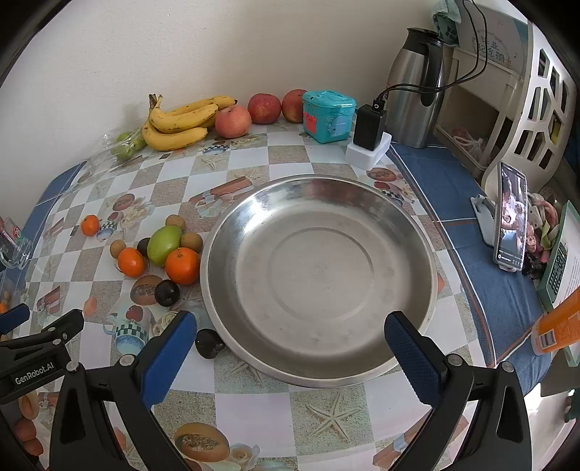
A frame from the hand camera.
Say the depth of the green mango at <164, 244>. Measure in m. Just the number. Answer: 0.217
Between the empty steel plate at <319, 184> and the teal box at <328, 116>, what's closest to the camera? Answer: empty steel plate
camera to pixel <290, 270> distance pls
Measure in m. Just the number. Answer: 0.233
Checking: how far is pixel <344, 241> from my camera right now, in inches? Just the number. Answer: 9.9
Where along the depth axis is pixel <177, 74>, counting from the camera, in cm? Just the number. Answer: 35.8
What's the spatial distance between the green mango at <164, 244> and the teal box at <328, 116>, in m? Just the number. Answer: 0.319
